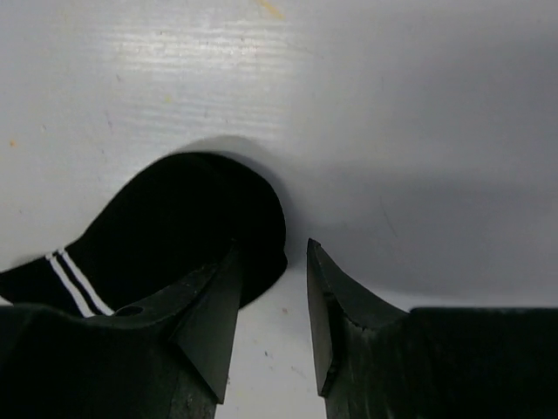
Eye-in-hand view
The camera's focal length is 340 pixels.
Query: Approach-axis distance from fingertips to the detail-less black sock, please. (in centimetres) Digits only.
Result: 1.7
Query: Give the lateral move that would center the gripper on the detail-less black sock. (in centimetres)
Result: left 4.8
